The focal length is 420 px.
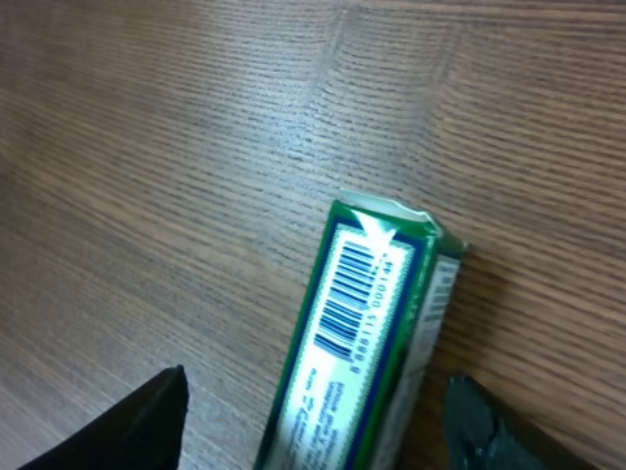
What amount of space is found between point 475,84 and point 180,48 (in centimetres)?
11.1

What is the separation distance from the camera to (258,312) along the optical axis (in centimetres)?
13.8

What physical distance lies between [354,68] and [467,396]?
9.9cm

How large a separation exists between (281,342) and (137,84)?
0.120m

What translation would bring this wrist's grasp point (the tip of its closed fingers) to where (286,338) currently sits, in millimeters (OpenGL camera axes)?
(-8, 2, -38)

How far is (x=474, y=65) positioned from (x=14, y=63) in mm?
220

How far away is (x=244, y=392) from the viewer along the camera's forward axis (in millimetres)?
138

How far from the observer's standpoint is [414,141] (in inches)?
4.78

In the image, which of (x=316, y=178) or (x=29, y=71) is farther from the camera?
(x=29, y=71)

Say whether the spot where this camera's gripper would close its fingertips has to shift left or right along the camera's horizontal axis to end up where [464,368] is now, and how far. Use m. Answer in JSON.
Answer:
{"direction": "right", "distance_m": 0.040}

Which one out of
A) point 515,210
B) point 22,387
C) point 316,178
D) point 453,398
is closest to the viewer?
point 453,398

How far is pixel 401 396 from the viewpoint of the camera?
9.2cm

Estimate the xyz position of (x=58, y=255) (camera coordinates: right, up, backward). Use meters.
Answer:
(-0.111, -0.009, -0.183)

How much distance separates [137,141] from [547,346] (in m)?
0.157

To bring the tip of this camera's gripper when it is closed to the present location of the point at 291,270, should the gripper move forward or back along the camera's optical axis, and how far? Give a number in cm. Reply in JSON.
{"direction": "forward", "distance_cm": 4.0}

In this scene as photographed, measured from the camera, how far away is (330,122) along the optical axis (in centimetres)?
13.3

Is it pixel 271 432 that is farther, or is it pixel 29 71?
pixel 29 71

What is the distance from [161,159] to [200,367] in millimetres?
79

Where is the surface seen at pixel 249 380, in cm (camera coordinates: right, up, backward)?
(-2.0, -4.7, -13.7)

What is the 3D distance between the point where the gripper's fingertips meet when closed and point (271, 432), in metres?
0.014

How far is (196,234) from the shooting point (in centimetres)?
15.2

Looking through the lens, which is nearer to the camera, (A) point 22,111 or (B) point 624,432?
(B) point 624,432

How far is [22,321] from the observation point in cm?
19.0

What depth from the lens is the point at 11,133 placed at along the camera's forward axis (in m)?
0.207

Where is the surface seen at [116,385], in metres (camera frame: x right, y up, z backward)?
(-0.075, -0.058, -0.162)

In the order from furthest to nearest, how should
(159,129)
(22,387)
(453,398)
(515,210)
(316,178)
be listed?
(22,387)
(159,129)
(316,178)
(515,210)
(453,398)

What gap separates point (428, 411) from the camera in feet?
0.371
